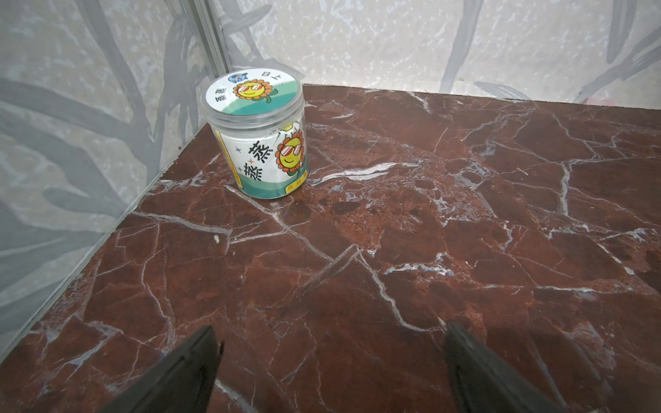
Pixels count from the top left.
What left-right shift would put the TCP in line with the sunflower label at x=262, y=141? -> 5.3 cm to the left
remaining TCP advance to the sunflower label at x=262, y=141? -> 12.5 cm
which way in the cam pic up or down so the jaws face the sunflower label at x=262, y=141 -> Up
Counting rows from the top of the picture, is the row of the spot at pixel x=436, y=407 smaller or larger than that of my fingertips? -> Larger
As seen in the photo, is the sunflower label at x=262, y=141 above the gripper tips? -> Yes
